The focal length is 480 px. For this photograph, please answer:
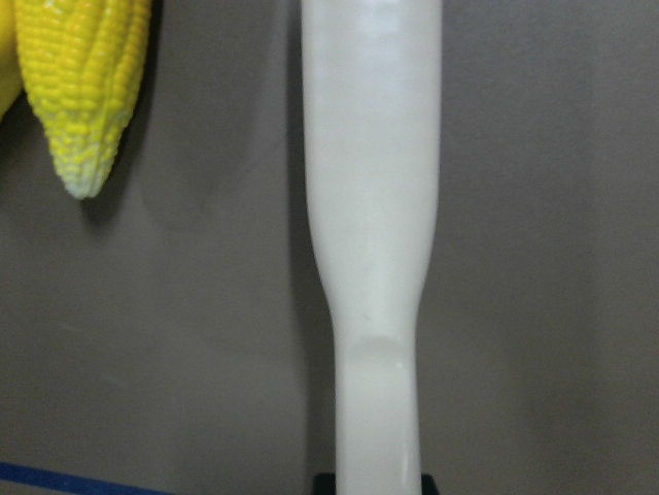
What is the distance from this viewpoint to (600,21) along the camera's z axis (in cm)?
17.6

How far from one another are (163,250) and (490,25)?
0.16 meters

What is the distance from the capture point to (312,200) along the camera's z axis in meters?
0.14

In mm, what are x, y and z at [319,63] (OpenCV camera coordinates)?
(-3, -51, 134)

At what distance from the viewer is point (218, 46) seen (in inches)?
7.77

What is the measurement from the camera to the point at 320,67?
134 millimetres

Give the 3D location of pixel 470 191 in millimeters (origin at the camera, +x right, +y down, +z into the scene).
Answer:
(56, -22, 192)

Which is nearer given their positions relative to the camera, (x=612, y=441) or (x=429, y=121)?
(x=429, y=121)

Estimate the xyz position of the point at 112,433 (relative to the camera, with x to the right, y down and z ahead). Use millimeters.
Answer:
(-105, 91, 230)

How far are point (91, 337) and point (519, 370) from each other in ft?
0.64

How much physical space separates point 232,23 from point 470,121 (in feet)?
0.34

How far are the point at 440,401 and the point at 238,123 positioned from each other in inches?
5.78

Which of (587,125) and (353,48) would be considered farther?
(587,125)

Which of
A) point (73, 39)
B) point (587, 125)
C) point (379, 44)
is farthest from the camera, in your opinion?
point (587, 125)

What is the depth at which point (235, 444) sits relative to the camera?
22.1 centimetres

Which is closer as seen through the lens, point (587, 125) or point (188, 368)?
point (587, 125)

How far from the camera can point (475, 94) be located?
186mm

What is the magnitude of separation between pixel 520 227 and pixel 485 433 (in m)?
0.09

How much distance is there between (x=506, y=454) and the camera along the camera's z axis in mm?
204

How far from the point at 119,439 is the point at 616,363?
225mm

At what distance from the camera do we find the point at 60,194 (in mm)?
216

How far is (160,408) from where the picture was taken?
224 millimetres

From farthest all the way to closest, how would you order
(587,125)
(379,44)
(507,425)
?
(507,425), (587,125), (379,44)
